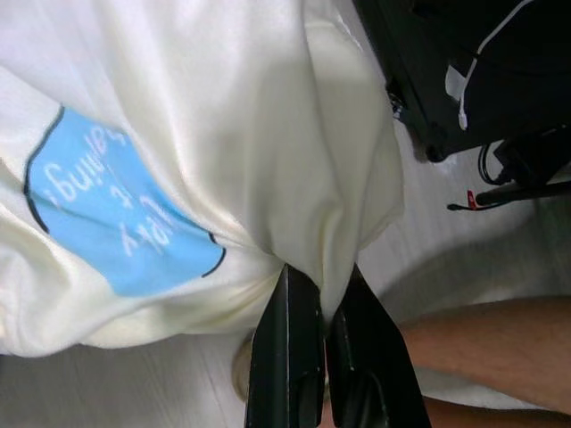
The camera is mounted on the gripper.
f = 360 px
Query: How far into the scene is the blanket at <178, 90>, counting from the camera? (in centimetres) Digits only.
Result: 9.4
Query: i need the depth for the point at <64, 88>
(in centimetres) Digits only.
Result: 12.3
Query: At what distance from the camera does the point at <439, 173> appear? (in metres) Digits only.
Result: 0.800
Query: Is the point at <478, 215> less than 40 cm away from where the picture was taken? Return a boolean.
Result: false
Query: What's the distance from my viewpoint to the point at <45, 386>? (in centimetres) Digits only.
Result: 54.3
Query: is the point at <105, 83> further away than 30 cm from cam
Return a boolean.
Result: false
